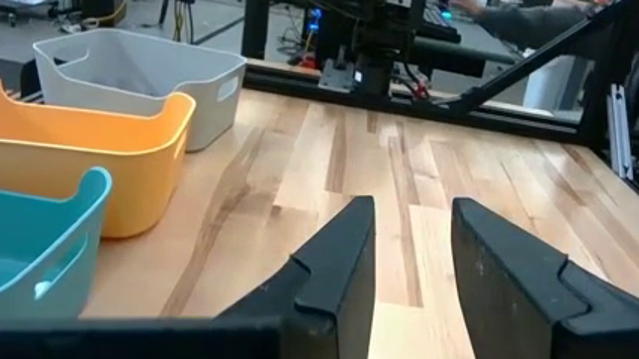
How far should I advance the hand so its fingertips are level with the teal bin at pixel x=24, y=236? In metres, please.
0.172 m
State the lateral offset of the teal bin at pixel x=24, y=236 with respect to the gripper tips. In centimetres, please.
left by 23.3 cm
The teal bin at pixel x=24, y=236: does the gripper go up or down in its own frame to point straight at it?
down
